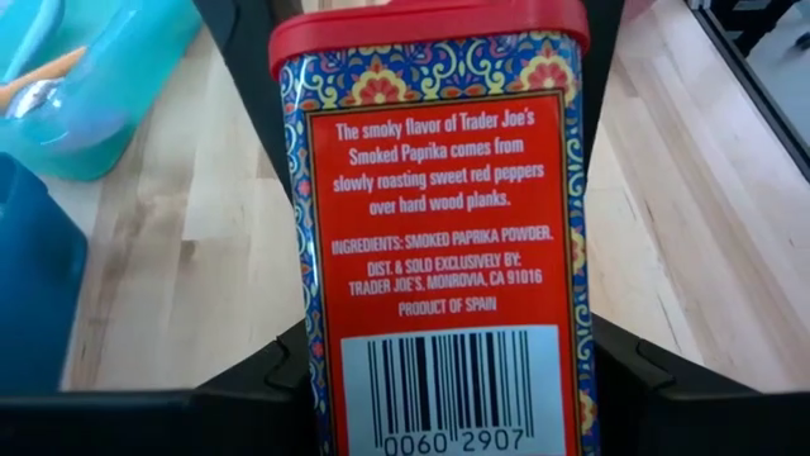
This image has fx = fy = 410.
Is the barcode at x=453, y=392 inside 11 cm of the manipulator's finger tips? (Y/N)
Y.
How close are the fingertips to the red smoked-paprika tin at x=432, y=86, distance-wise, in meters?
0.065 m.
